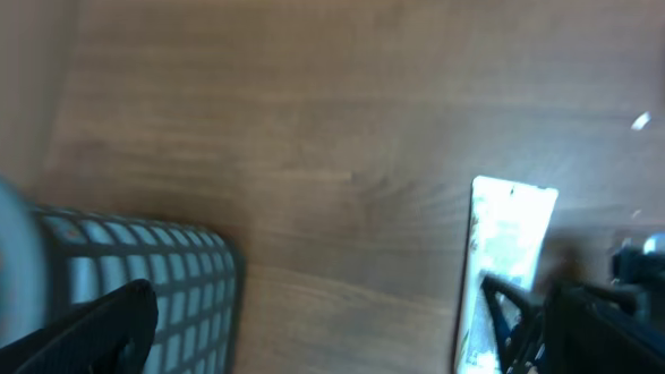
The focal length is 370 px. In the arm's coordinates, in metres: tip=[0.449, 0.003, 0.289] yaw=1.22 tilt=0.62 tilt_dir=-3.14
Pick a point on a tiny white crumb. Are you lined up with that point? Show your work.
Tiny white crumb: at (644, 118)
Where the gripper would land if lowered vertically: (414, 238)
Error right in the picture ≈ 0.222 m
Error up in the picture ≈ 0.118 m
Picture right, in the arm's axes = (cos(yaw), sin(yaw)) = (cos(1.22), sin(1.22)) = (0.344, 0.939)
Picture up, in the arm's axes = (-sin(yaw), cos(yaw)) = (-0.939, 0.344)
Move = error right · picture right + error up · picture up = 0.222 · (0.344, 0.939) + 0.118 · (-0.939, 0.344) = (-0.034, 0.249) m
New position = tip + move = (0.449, 0.003) + (-0.034, 0.249) = (0.415, 0.252) m
Distance to move = √((-0.034)² + 0.249²) = 0.251 m
Lined up (within 0.02 m)? 0.251 ≥ 0.02, so no
